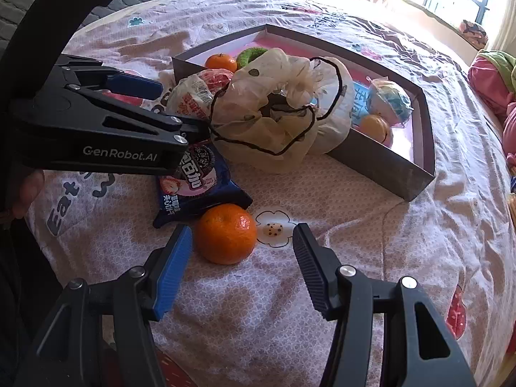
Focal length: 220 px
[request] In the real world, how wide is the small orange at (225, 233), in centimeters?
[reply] 3.7
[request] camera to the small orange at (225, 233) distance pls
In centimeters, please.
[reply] 12.4
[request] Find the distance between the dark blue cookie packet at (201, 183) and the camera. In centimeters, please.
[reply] 14.3
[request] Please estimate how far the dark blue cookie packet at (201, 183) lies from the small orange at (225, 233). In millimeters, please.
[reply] 38
